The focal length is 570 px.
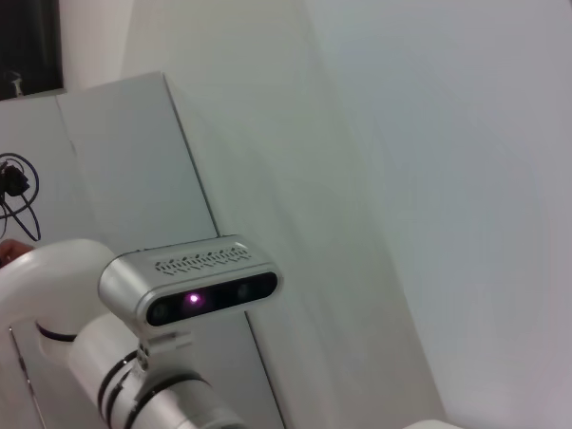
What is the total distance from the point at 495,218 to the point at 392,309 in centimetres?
58.0

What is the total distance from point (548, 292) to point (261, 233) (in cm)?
111.9

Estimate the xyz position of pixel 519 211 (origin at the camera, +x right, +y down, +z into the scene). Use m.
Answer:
(0.232, -0.003, 0.576)

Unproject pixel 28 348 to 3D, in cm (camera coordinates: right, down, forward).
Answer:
(-82.0, 42.8, 184.8)

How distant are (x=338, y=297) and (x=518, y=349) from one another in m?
0.72

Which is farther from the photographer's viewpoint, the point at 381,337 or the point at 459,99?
the point at 381,337

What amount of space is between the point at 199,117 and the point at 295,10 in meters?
0.70

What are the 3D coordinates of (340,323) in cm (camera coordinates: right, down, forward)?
(13.1, 26.1, 138.0)

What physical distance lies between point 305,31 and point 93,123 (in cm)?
98.3

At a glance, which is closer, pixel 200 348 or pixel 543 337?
pixel 543 337

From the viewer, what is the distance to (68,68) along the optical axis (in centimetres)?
352.4

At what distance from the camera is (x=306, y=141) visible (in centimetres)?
127.9

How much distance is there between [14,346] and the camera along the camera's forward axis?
1839 mm

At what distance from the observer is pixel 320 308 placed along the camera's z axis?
1452 mm

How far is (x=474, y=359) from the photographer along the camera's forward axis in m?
0.71

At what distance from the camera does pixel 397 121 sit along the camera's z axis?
705 millimetres

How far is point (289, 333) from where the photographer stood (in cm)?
167.8

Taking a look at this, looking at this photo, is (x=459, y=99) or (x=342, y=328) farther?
(x=342, y=328)

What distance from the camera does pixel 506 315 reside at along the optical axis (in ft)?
2.09

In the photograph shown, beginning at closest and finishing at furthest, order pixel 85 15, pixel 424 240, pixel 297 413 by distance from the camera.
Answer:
pixel 424 240 → pixel 297 413 → pixel 85 15

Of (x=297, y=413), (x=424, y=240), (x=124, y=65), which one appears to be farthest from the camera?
(x=124, y=65)

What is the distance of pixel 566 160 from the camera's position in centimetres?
51.2

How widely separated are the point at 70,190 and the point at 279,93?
880mm
